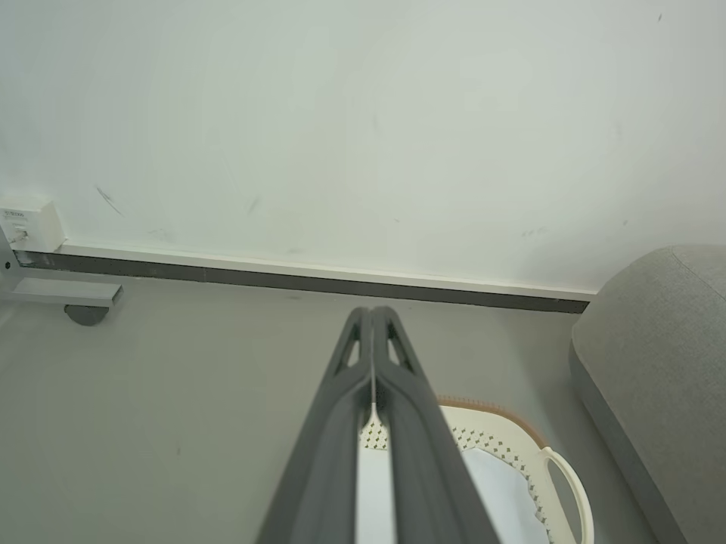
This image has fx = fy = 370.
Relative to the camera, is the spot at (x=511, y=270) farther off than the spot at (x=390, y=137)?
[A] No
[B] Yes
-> B
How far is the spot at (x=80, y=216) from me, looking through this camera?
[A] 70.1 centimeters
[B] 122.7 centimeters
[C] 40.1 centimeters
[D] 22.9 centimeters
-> A
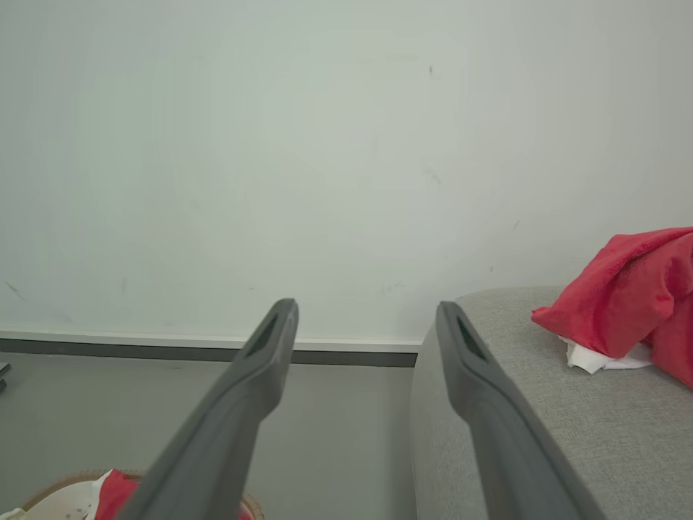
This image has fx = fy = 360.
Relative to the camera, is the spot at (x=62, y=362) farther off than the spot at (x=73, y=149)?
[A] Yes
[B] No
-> A
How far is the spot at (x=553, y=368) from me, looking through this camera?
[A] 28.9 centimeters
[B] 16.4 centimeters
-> A
